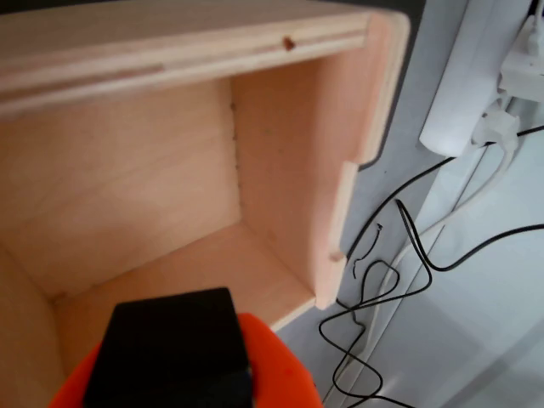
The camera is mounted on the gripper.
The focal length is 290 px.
Looking at the spot at (478, 49) and the spot at (230, 93), the camera sits closer to the spot at (230, 93).
The camera's distance to the spot at (195, 155) comes out to 0.210 meters.
The spot at (488, 36) lies at roughly 0.314 meters from the camera.
The estimated depth of the spot at (495, 82) from the camera is 0.327 meters.
